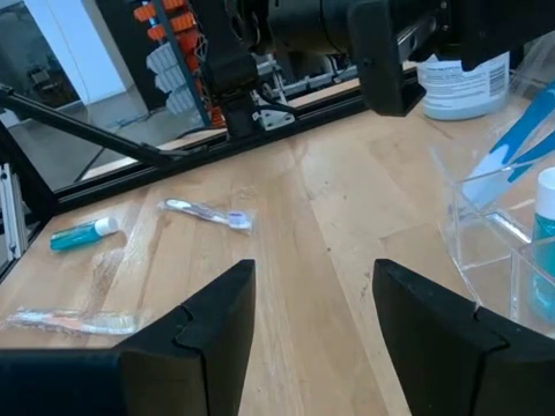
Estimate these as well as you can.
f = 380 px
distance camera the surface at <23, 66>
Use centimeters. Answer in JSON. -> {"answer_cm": 422.9}
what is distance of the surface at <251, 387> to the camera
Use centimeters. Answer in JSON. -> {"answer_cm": 24.8}
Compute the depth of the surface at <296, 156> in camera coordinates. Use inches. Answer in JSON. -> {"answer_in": 20.9}
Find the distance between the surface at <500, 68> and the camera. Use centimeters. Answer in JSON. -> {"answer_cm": 43.7}
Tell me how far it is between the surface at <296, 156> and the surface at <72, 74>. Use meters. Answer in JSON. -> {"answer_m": 4.761}
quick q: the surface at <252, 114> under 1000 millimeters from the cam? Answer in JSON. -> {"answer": true}
